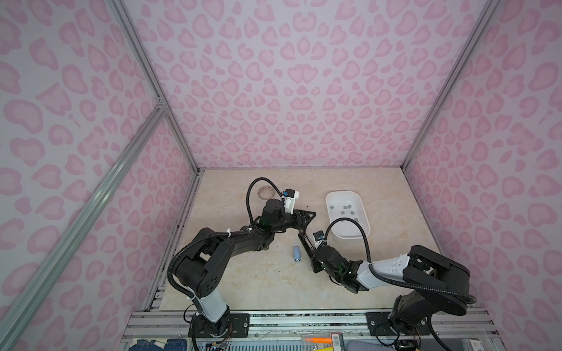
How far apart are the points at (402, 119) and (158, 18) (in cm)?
105.1
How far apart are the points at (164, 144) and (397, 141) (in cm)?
113.9
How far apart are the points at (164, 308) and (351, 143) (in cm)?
108.9
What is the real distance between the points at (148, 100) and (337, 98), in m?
0.787
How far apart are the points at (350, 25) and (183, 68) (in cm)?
65.0
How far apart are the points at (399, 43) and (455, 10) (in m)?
0.181
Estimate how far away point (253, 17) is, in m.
0.752
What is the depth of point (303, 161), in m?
1.240
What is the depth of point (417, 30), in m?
0.775
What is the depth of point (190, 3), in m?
0.720
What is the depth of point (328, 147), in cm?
117.1
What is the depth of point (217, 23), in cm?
76.4
